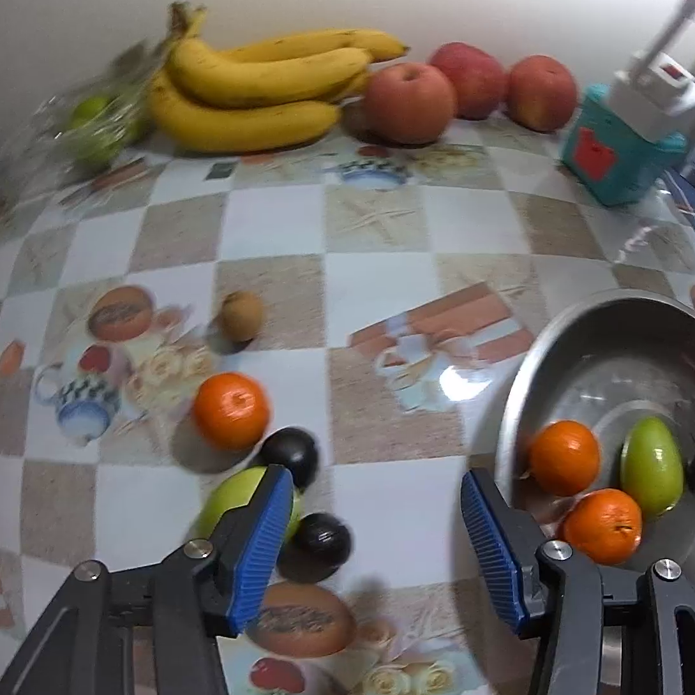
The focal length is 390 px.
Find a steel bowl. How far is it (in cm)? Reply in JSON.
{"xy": [623, 357], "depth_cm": 21.0}
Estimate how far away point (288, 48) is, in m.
0.233
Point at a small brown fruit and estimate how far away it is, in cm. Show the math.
Location: (240, 320)
Edges: (241, 291), (241, 342)
Span in pixels = 342 − 291 = 51 px
Actual span ≈ 2.6 cm
Distance from the camera = focal length × actual span / span in pixels = 390 × 2.6 / 51 = 19.9 cm
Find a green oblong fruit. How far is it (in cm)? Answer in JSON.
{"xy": [651, 457], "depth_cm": 15.9}
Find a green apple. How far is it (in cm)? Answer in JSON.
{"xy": [237, 489], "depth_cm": 14.2}
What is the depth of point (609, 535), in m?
0.143
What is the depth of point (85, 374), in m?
0.191
